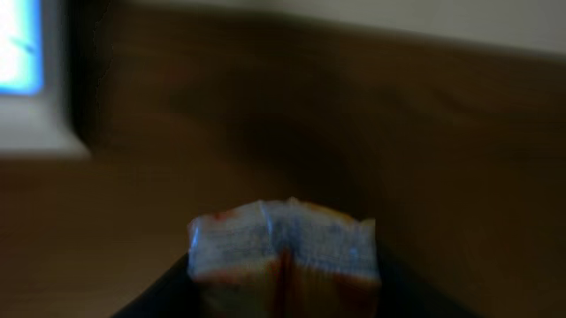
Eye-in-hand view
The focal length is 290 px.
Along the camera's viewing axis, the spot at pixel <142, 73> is 0.260 metres out.
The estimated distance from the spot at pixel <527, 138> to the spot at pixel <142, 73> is 0.449 metres.
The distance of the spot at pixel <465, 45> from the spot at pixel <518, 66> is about 0.085 metres.
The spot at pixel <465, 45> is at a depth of 0.369 metres.
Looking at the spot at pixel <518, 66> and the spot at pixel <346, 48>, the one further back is the spot at pixel <518, 66>.
